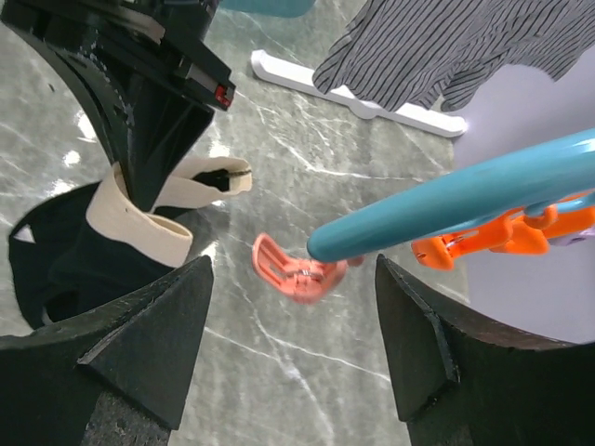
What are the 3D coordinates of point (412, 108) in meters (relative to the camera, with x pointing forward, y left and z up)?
(0.600, -0.177, 0.186)

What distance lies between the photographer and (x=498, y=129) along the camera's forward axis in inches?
22.23

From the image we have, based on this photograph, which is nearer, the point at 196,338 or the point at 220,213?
the point at 196,338

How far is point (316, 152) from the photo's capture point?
1.712ft

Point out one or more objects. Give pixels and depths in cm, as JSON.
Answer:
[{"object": "waistband", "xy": [139, 228], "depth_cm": 20.5}]

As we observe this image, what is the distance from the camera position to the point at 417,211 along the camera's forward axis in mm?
80

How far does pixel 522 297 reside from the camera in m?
0.465

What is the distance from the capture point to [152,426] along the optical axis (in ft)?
0.309

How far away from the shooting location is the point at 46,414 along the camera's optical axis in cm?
6.0

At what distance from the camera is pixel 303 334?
16.90 inches

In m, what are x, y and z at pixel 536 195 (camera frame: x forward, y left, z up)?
(0.072, -0.046, 0.005)

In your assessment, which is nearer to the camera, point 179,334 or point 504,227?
point 179,334

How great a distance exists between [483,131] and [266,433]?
539 millimetres

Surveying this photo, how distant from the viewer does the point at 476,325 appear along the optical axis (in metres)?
0.081

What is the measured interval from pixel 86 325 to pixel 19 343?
1.7 cm

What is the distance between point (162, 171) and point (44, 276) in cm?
21.4

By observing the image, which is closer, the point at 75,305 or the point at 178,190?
the point at 178,190

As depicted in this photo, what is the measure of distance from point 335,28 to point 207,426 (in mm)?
614
